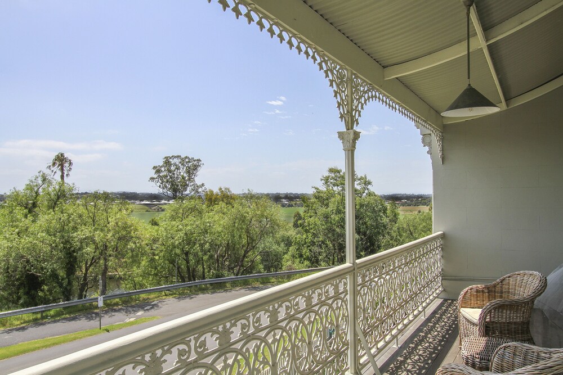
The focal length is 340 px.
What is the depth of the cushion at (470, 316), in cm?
251.0
